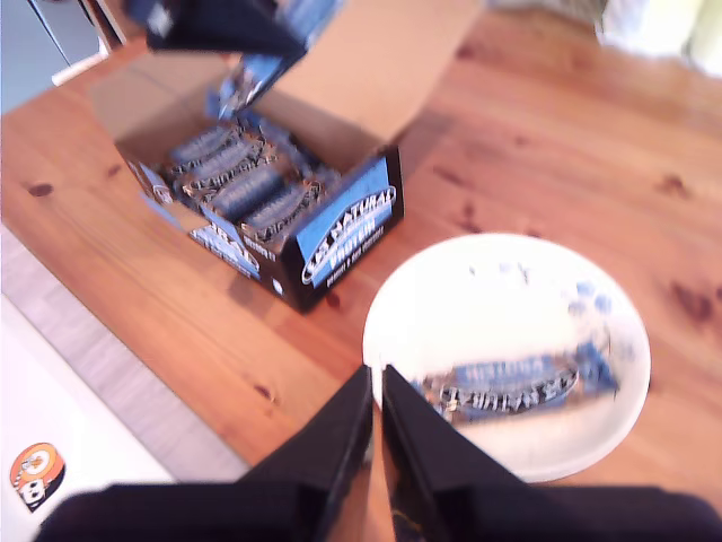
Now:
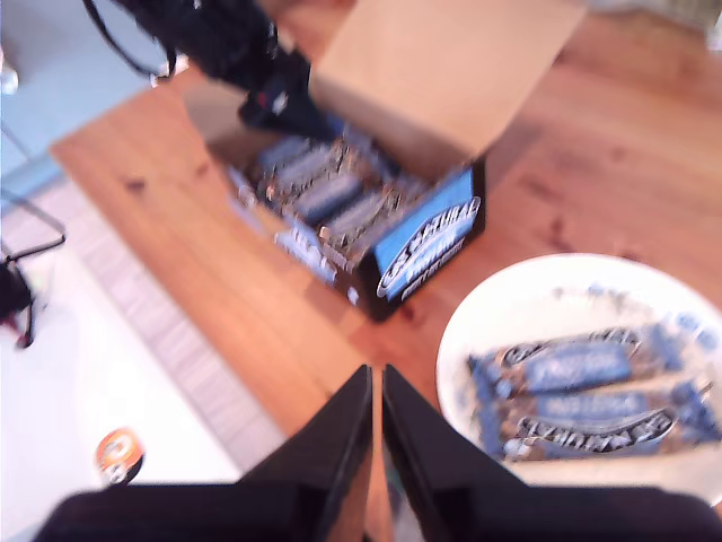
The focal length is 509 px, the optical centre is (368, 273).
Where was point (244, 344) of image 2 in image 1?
[167, 345]
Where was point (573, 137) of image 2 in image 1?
[480, 127]
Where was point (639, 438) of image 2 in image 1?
[548, 396]
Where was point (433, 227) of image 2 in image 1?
[353, 215]
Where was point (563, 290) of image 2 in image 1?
[476, 268]
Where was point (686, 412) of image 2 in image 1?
[588, 369]
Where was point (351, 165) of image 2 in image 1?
[269, 160]
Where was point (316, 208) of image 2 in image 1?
[236, 203]
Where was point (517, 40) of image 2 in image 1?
[420, 33]
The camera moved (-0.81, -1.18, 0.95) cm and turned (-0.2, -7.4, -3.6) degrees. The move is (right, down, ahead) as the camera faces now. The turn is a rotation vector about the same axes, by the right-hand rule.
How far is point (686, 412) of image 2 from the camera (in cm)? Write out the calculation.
Match in image 1: (588, 369)
Lens distortion: small
With the camera's turn undone = (588, 369) rotated by (0.2, 7.4, 3.6) degrees = (664, 390)
Parallax in x = 664 − 686 = -22 px
Pixels from centre = 664 − 368 = 296 px
Depth = (focal length × move right − pixels from centre × move ahead) / parallax = (509 × (-0.81) − 296 × 0.95) / (-22) = (-412.29 − 281.2) / (-22) = -693.49 / (-22) = 31.5 cm
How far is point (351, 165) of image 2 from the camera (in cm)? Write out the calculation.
Match in image 1: (269, 160)
Lens distortion: small
With the camera's turn undone = (269, 160) rotated by (0.2, 7.4, 3.6) degrees = (343, 156)
Parallax in y = 156 − 165 = -9 px, too small to triangulate
Depth by eye ≈ 50.9 cm
